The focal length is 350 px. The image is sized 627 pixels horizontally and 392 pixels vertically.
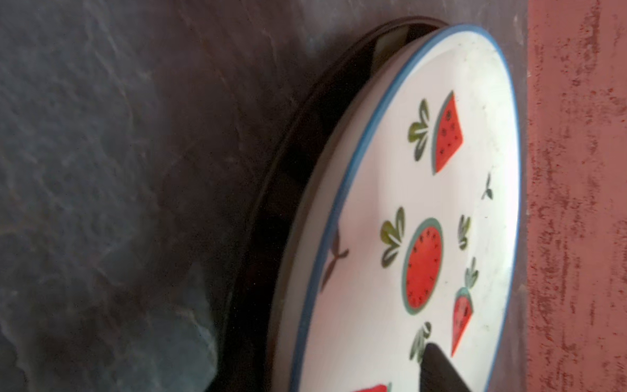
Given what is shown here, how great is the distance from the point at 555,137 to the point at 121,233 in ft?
1.38

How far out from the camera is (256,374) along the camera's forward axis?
99 millimetres

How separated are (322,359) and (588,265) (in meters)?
0.43

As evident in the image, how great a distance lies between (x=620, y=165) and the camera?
338 mm

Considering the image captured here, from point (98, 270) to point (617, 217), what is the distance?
0.46 meters

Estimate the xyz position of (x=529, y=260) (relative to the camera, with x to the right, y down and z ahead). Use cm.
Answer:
(28.0, 7.7, 45.1)

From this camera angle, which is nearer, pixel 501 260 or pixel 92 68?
pixel 92 68

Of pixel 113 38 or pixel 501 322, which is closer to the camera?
pixel 113 38

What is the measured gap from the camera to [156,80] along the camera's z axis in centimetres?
9.7

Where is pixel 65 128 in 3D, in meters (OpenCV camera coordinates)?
(-0.058, -0.015, 0.086)

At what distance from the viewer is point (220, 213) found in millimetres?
117

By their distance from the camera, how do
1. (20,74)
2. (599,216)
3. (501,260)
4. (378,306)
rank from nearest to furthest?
(20,74) → (378,306) → (501,260) → (599,216)

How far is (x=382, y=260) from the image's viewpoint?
129 mm

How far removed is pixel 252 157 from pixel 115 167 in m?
0.04

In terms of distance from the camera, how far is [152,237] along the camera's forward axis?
10.4 cm

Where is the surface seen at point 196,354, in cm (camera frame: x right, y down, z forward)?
(-3.7, 4.6, 12.0)

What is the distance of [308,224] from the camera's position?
8.8cm

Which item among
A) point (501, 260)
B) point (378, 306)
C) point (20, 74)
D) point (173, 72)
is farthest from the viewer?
point (501, 260)

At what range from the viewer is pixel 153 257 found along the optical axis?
10.5cm

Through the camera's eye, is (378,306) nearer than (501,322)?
Yes

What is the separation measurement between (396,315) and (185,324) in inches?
3.06

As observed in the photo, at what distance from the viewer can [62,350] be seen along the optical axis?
9.5 cm

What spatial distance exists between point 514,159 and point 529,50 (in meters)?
0.22
